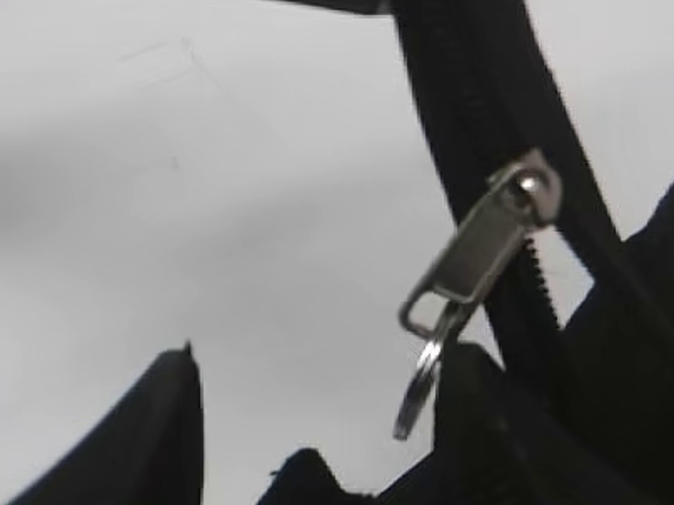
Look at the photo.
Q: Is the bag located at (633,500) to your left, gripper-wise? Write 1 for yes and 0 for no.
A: 0
